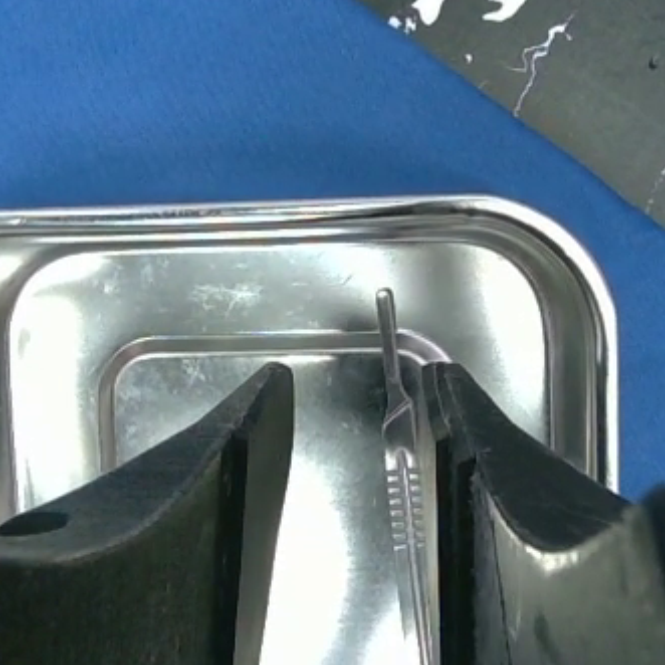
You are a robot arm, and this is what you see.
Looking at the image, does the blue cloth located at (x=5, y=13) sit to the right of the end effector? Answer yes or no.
no

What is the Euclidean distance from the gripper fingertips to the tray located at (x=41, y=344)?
105 millimetres

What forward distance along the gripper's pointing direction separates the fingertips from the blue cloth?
104 millimetres

